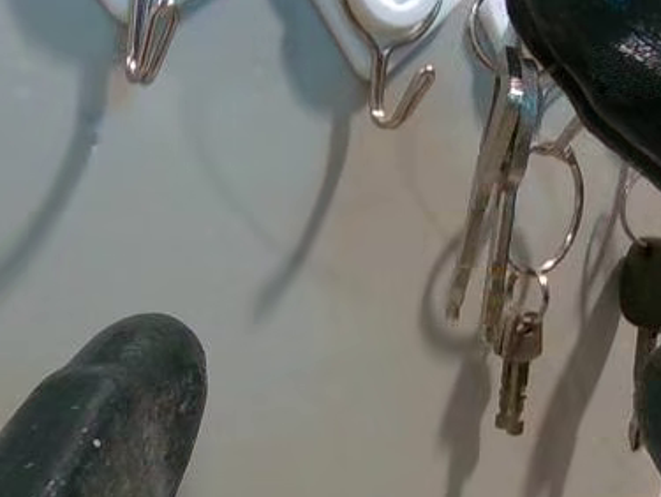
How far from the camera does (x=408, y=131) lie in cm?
19.6

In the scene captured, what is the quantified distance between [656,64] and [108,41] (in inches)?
4.23

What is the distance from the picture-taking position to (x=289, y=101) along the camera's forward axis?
0.176 meters

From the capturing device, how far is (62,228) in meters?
0.153

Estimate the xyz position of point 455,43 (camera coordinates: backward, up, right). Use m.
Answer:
(-0.199, 0.057, 0.035)

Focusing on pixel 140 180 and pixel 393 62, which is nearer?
pixel 140 180

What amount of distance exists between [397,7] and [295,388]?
0.331 feet

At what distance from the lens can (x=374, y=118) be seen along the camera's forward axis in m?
0.189

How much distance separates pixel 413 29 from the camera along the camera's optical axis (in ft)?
0.612

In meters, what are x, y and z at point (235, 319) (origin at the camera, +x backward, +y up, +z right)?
(-0.177, -0.018, -0.023)

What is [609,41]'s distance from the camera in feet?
0.426

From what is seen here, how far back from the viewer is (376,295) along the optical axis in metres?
0.199

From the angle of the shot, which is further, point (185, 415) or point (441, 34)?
point (441, 34)

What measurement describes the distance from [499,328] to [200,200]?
10.9cm

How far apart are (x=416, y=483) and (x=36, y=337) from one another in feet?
0.410

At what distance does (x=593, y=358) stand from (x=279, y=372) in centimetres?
13.3

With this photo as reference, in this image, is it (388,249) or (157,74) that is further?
(388,249)

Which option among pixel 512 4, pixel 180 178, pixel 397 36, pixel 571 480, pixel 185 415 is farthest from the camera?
pixel 571 480

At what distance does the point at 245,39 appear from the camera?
16.7cm

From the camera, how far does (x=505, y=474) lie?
0.800ft

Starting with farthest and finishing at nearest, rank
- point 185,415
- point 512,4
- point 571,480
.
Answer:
point 571,480 → point 512,4 → point 185,415

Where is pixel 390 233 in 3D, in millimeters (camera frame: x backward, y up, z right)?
(-198, 4, 17)

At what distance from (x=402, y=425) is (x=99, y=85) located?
12.7 centimetres
